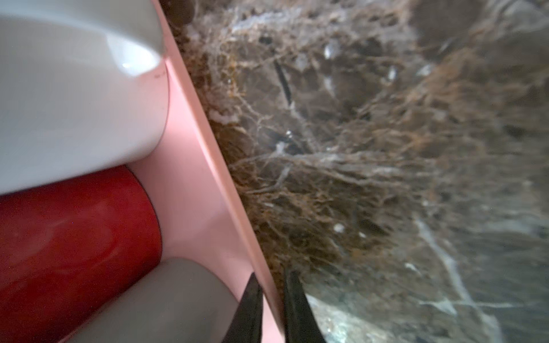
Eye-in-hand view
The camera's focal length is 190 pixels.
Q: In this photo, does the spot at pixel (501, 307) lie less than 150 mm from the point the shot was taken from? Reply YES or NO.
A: YES
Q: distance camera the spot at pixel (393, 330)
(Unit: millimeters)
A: 83
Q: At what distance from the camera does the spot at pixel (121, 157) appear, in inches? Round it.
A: 3
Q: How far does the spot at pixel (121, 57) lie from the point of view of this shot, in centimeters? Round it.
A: 6
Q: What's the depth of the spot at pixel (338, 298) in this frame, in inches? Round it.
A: 3
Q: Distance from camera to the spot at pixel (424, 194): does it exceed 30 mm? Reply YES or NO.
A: YES
